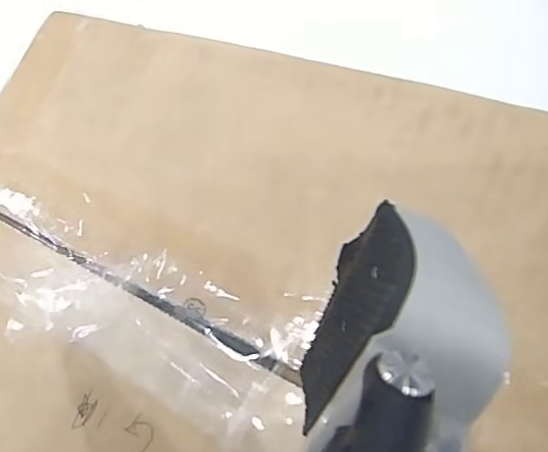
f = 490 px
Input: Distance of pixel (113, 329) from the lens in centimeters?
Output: 19.2 cm
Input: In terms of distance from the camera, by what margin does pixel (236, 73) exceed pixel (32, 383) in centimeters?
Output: 2.9 cm
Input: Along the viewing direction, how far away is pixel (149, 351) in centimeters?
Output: 18.8 cm
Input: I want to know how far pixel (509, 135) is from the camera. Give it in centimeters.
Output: 19.3 cm
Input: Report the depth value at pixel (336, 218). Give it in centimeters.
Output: 19.5 cm
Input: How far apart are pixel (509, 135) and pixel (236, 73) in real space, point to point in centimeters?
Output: 10.5 cm
